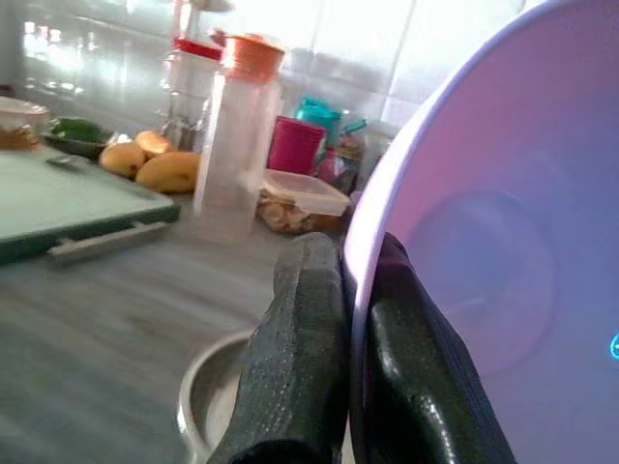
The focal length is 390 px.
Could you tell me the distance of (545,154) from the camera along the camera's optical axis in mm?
131

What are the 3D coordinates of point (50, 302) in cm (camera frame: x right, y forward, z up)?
(-20.4, 31.0, -5.9)

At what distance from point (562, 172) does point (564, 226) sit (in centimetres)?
2.1

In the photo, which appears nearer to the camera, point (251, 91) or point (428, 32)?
point (251, 91)

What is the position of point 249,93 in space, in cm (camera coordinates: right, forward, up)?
(-6.7, 45.4, 15.8)

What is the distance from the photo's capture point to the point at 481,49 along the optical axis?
67 mm

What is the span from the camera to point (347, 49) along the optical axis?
0.782 meters

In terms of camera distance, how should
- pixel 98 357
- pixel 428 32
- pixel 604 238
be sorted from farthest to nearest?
1. pixel 428 32
2. pixel 98 357
3. pixel 604 238

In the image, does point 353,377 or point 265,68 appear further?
point 265,68

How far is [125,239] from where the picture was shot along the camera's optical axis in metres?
0.415

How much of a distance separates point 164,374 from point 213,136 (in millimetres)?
290

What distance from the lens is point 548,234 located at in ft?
0.464

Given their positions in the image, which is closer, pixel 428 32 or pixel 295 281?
pixel 295 281

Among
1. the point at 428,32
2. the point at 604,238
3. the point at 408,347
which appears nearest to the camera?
the point at 408,347

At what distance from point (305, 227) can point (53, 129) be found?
42.9 cm

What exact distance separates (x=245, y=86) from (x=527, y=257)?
1.273 ft

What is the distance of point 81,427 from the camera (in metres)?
0.217

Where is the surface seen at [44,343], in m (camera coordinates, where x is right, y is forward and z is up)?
(-0.180, 0.268, -0.080)

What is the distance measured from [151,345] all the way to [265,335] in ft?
0.877

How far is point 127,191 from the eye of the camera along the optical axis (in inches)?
20.87

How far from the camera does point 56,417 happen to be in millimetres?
220

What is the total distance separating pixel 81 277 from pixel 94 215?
0.348ft

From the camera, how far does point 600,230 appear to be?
14.0 cm
